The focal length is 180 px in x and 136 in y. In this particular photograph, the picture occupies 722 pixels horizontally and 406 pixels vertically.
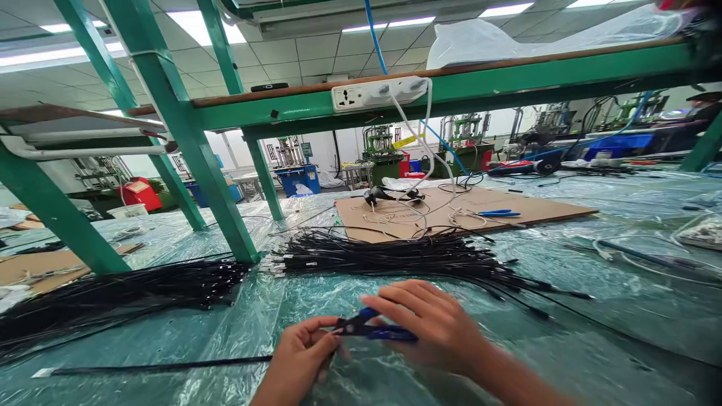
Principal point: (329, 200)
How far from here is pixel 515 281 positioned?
0.343m

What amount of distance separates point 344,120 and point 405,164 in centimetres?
351.4

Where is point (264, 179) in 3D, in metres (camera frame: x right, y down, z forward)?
(-0.269, -0.113, 0.730)

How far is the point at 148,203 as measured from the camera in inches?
211.98

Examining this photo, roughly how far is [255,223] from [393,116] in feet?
2.664

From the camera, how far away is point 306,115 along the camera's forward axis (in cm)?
37.3

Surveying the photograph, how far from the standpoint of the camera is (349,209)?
84.4cm

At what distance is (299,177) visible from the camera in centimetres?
379.6

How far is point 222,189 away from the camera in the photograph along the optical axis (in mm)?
409

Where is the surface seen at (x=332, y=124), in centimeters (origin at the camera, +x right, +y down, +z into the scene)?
(1.0, -34.3, 60.2)

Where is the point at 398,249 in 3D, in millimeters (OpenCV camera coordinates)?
(183, 175, 464)

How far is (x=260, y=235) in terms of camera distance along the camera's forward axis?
69.3 cm

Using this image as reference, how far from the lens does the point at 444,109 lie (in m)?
0.457

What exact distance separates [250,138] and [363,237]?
0.614m

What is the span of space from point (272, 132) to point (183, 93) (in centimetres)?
31.4

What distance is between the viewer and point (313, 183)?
145.38 inches
